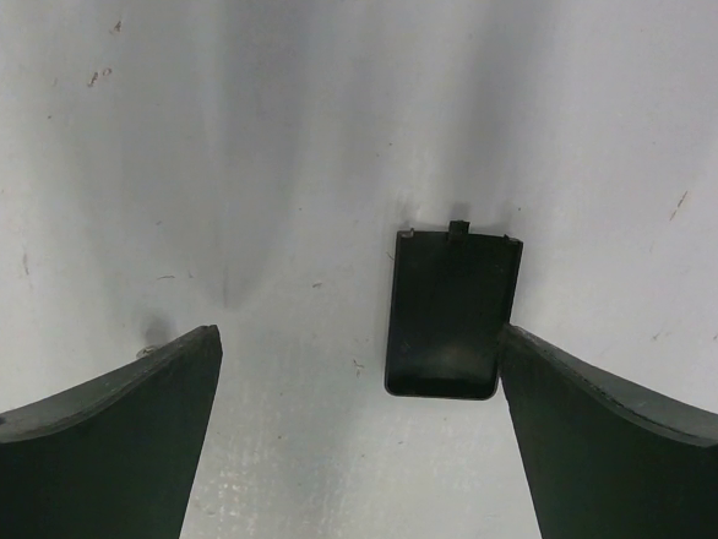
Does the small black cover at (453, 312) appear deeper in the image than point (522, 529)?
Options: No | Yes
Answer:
No
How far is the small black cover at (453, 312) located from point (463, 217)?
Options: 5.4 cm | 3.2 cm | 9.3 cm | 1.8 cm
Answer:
3.2 cm
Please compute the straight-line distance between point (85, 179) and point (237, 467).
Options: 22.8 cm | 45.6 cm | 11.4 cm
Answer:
11.4 cm
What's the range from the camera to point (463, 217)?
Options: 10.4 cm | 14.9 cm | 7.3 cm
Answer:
14.9 cm
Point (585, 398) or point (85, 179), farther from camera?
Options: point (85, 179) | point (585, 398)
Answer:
point (85, 179)
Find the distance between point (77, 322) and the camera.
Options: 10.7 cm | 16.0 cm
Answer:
16.0 cm
